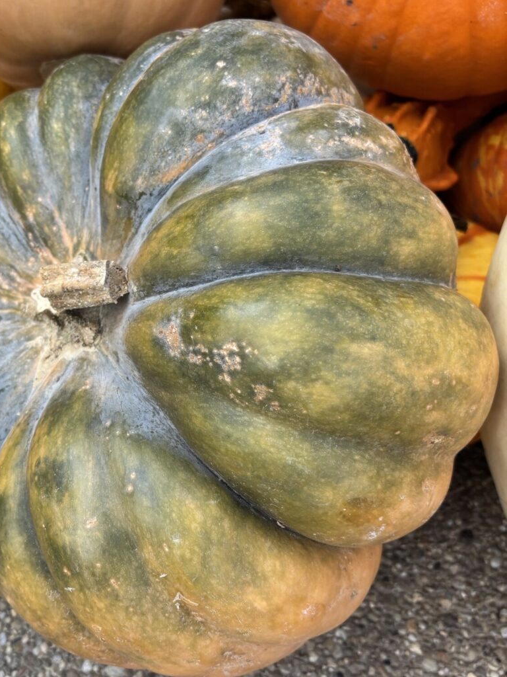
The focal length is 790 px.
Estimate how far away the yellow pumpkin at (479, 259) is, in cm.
55.5
